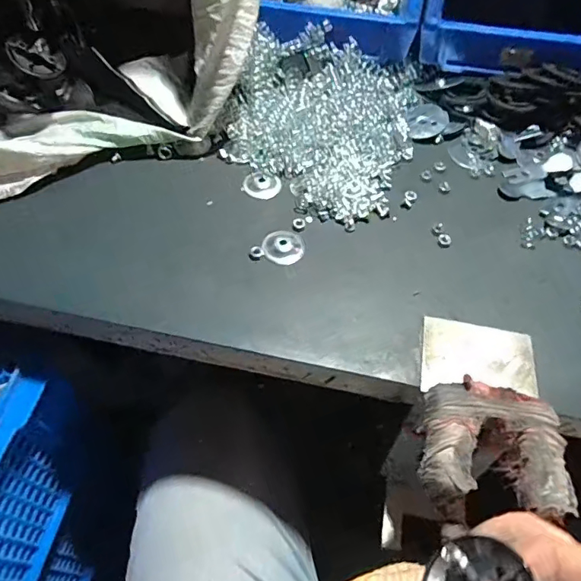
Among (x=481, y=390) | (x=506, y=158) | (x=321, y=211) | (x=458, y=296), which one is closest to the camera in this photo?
(x=481, y=390)

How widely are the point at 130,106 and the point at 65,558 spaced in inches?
18.91

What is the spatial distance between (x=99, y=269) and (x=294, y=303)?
15.2cm

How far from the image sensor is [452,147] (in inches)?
18.41

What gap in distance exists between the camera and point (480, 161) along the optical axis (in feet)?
1.496

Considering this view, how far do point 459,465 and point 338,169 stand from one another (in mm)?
271

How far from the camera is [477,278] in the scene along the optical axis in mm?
376

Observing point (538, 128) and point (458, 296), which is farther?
point (538, 128)

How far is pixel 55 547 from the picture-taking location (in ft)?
1.674

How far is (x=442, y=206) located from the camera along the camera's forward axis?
1.377 ft

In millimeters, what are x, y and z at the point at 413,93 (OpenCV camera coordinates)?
(126, -202, 495)

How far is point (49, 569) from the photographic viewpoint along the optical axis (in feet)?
1.635

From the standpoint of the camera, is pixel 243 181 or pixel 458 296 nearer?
pixel 458 296

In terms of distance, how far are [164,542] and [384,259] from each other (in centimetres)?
30.0

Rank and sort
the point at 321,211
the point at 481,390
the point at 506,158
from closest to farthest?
the point at 481,390
the point at 321,211
the point at 506,158

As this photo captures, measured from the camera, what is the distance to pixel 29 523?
0.444 m

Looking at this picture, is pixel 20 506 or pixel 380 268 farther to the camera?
pixel 20 506

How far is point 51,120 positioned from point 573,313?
474 mm

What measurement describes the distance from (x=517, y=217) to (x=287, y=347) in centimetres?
23.5

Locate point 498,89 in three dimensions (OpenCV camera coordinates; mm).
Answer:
(204, -198, 474)

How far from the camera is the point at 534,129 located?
468mm

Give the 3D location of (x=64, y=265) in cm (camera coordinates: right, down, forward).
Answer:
(-17.3, -2.0, 37.0)

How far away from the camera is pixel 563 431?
1.155 feet
